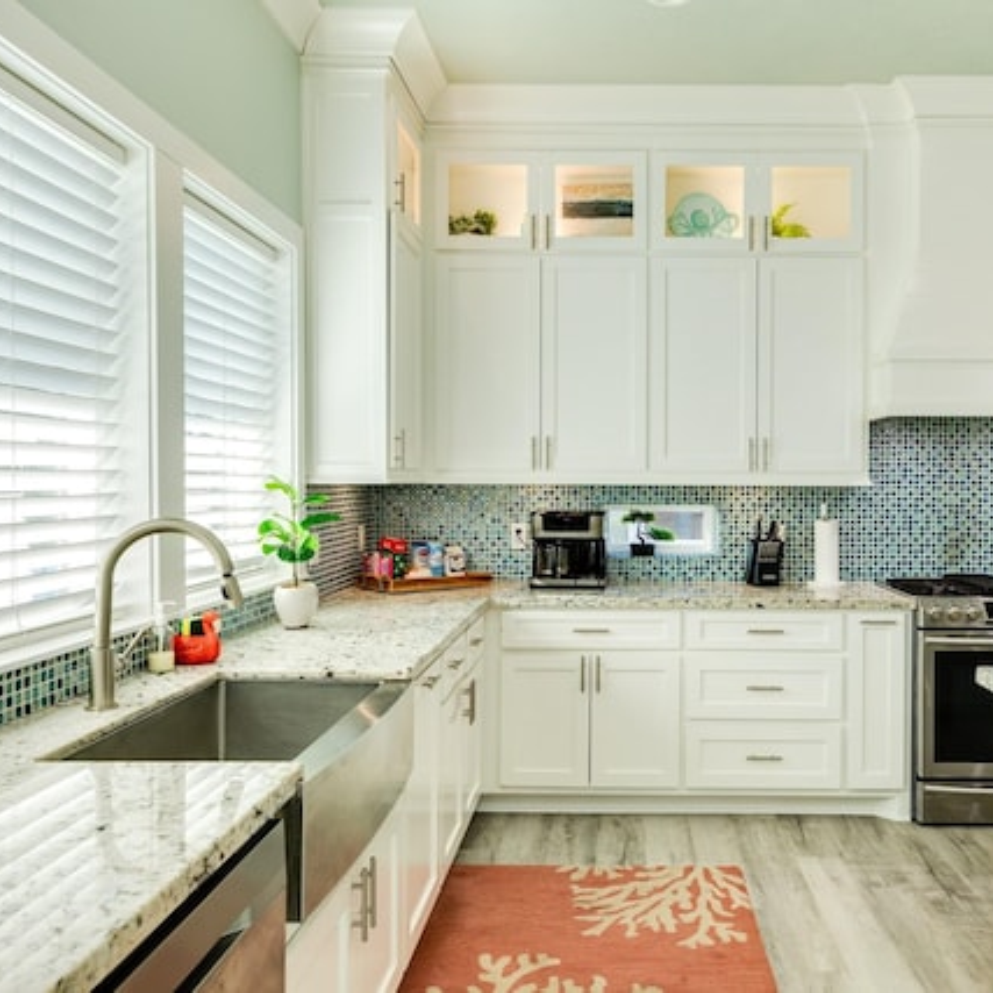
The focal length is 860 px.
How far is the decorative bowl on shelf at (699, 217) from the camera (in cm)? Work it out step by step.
Endpoints: (666, 217), (739, 217)
Real size: about 30.6 cm
Apparent size = 739 - 666 = 73 px
Depth = focal length * real size / apparent size = 860 * 30.6 / 73 = 360.5 cm
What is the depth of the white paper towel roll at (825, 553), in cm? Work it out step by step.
Endpoints: (827, 518), (826, 588)
Real size: about 29.7 cm
Apparent size = sqrt((827 - 826)^2 + (588 - 518)^2) = 70 px
Depth = focal length * real size / apparent size = 860 * 29.7 / 70 = 364.9 cm
